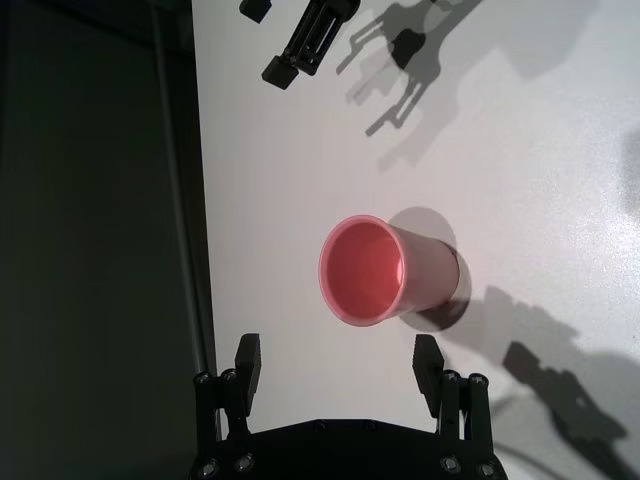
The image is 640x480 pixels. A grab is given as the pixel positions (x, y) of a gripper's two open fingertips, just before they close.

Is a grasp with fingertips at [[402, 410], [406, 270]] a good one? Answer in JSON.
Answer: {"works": false, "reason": "slips"}

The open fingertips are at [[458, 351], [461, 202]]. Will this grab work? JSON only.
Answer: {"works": false, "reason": "slips"}

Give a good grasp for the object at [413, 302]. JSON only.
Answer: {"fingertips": [[382, 339], [388, 203]]}

